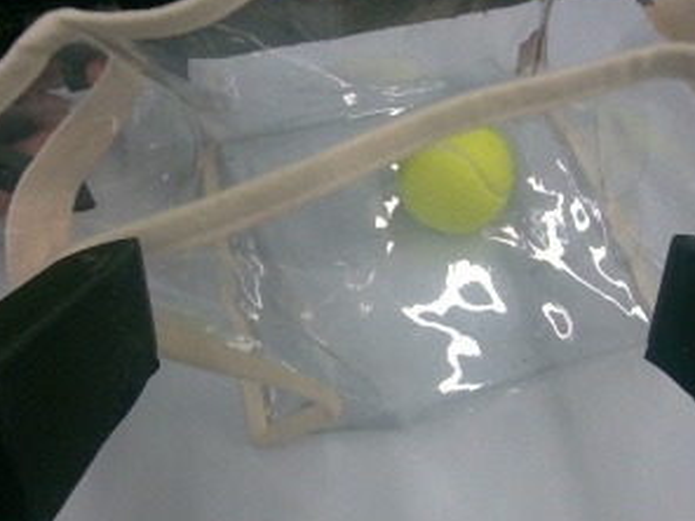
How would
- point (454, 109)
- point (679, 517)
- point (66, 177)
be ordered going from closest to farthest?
point (454, 109) < point (66, 177) < point (679, 517)

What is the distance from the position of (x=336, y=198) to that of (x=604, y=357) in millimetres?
190

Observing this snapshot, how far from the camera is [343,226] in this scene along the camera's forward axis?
33.0 cm

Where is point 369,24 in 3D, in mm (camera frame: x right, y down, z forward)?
(18, -187, 405)

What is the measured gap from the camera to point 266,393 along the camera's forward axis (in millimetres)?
286

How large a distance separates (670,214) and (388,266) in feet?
0.59

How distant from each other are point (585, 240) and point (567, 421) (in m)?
0.11

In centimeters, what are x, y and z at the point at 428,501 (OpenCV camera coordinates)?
(4.3, 12.6, 26.4)

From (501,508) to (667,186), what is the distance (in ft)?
0.74

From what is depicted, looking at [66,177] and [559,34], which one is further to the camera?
[559,34]

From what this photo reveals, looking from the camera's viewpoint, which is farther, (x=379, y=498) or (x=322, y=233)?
(x=322, y=233)

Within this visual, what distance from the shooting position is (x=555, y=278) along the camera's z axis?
306mm

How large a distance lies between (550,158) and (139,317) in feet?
1.03

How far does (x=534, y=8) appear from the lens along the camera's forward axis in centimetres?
40.3

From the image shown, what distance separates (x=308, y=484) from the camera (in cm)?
27.0

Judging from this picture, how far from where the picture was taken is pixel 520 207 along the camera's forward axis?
1.068 feet

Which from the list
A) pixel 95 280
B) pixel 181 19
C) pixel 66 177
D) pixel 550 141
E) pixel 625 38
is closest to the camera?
pixel 95 280

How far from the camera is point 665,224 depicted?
12.25 inches

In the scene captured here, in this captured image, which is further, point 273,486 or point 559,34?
point 559,34

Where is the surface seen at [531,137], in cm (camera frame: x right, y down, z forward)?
(12.7, -8.5, 34.6)

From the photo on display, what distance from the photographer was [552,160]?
0.34 m

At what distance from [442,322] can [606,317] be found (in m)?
0.10

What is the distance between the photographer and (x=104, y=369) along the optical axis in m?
0.07
